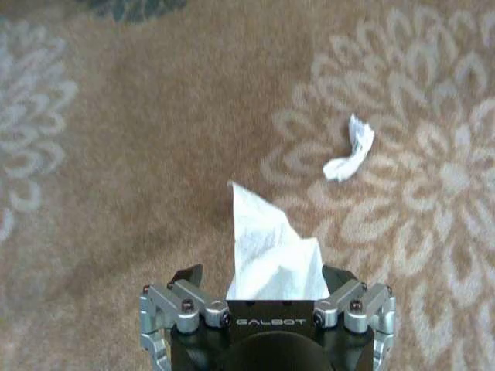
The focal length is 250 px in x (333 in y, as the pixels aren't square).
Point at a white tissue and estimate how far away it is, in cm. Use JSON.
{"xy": [271, 243], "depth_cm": 28.3}
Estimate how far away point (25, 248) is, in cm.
33.8
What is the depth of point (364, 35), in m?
0.372
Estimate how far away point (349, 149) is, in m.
0.319
